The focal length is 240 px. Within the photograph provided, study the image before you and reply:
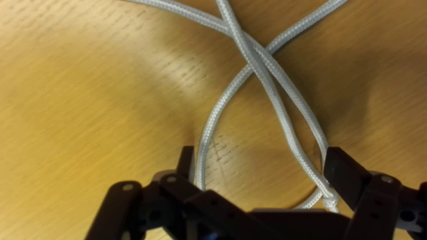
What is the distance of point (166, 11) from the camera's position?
145 millimetres

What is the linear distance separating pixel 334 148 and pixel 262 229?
98mm

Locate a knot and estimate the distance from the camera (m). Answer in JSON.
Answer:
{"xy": [329, 200], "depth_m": 0.181}

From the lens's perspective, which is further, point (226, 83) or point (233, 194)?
point (233, 194)

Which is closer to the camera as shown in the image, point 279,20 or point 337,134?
point 279,20

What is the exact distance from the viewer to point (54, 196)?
0.595 feet

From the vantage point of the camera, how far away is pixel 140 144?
0.559 ft

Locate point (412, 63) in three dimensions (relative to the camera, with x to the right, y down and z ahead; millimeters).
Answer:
(128, -38, 158)

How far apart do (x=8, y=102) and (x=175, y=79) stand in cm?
10.9

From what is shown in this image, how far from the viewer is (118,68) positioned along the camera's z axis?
15.4 cm

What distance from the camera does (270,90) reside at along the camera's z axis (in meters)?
0.156

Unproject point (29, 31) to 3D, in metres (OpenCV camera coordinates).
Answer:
(-0.108, -0.053, 0.144)

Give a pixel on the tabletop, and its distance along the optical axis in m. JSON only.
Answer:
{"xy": [83, 100], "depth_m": 0.159}

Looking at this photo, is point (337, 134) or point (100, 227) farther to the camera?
point (337, 134)

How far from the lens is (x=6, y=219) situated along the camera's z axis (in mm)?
187

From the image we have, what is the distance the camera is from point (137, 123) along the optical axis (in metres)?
0.165

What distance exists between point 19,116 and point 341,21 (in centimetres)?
21.4

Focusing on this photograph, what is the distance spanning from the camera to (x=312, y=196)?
0.602 ft

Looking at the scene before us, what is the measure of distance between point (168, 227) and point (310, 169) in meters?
0.110
